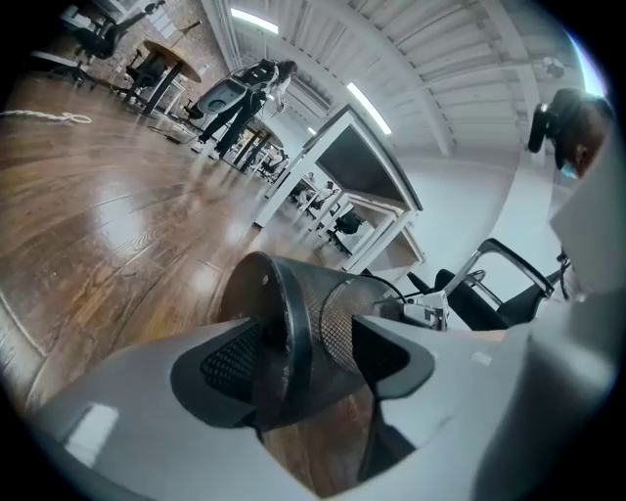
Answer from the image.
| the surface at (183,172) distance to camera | 54 cm. |
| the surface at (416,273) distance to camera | 161 cm. |
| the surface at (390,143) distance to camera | 321 cm. |
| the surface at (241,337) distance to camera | 7 cm. |
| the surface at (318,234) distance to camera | 220 cm. |
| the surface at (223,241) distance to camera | 40 cm. |
